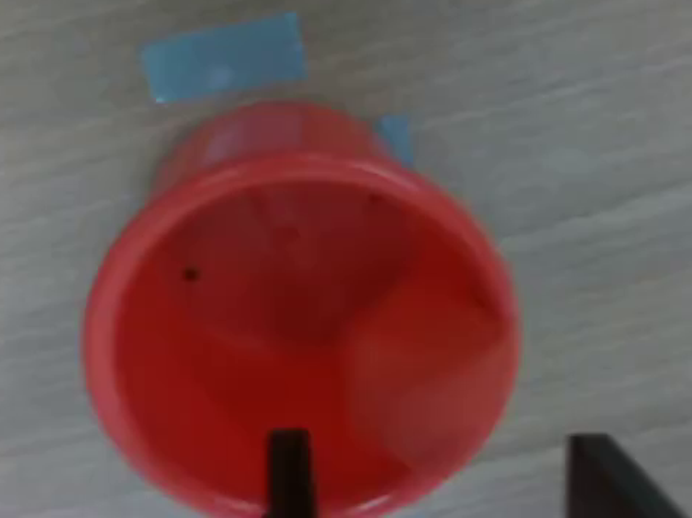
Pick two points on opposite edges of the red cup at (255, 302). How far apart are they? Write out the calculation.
Physical span ≈ 9.4 cm
Endpoints: (144, 207), (454, 471)
Apparent span = √((454 - 144)² + (471 - 207)²) = 407 px
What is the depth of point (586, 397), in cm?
28.9
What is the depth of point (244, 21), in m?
0.243
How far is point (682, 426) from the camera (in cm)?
29.4
